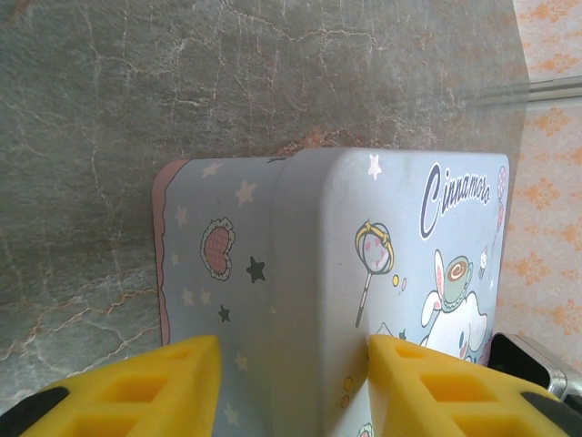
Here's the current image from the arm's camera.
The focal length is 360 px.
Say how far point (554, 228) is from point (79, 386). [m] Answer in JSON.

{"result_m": 0.773}

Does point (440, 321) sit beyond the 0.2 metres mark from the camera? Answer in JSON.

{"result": false}

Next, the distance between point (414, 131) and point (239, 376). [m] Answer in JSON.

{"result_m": 0.242}

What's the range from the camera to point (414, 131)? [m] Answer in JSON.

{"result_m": 0.279}

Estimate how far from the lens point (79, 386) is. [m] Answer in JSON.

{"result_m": 0.065}

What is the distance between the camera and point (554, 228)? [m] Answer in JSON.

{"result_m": 0.637}

